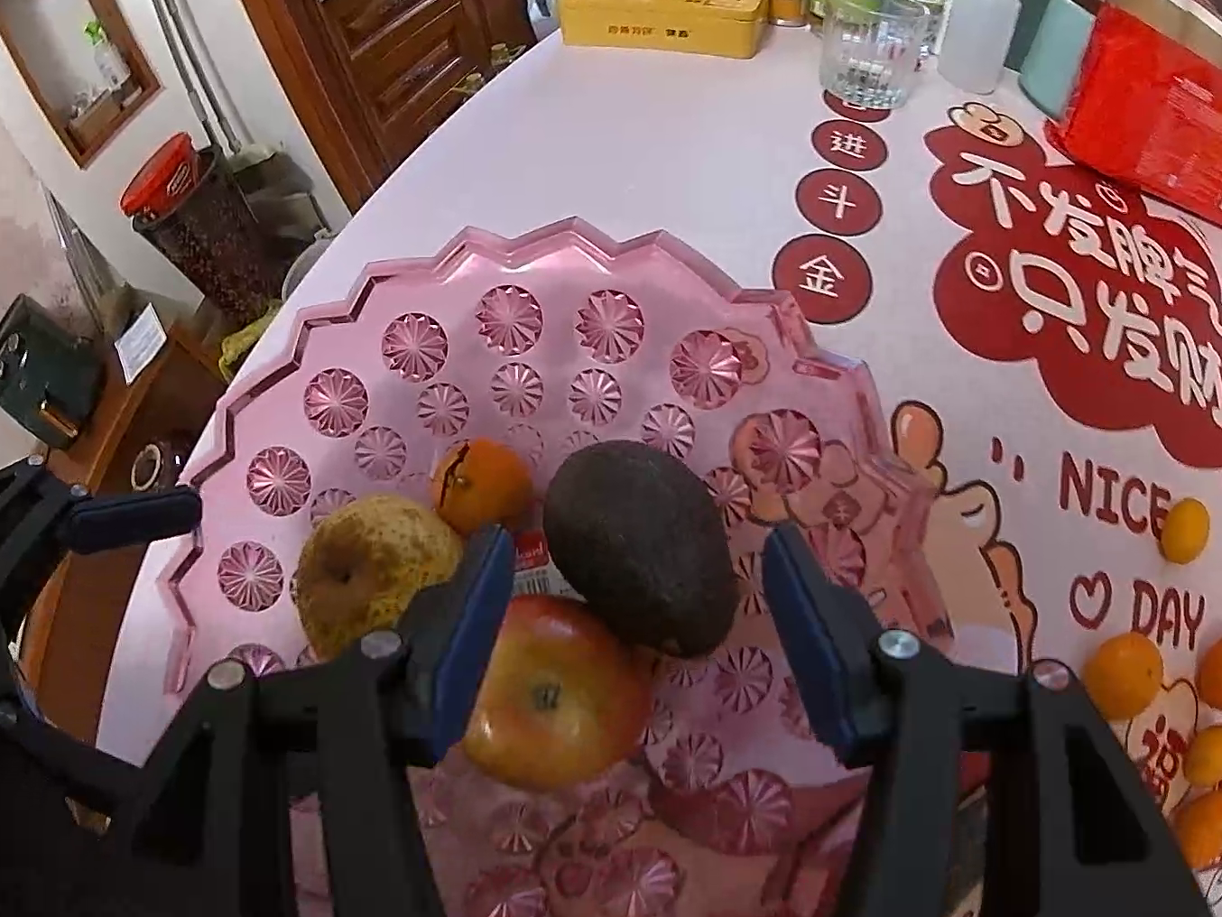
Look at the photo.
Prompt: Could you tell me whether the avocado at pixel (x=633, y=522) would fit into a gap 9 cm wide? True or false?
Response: true

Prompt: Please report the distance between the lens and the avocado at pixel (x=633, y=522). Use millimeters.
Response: About 160 mm from the camera.

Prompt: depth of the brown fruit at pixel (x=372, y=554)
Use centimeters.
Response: 15.7 cm, roughly.

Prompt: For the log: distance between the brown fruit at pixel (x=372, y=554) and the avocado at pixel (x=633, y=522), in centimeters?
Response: Best guess: 8.5 cm.

